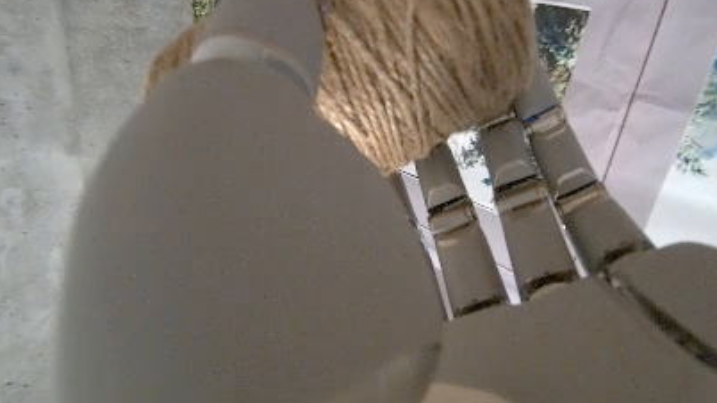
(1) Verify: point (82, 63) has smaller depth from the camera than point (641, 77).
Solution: no
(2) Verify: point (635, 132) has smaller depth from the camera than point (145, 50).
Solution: yes
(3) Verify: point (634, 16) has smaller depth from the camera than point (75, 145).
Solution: yes
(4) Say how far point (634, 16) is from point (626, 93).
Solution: The 3D distance between point (634, 16) and point (626, 93) comes to 5.7 cm.
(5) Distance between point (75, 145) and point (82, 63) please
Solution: The Euclidean distance from point (75, 145) to point (82, 63) measures 12.5 cm.
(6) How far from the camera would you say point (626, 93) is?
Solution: The distance between the lens and point (626, 93) is 31.5 cm.
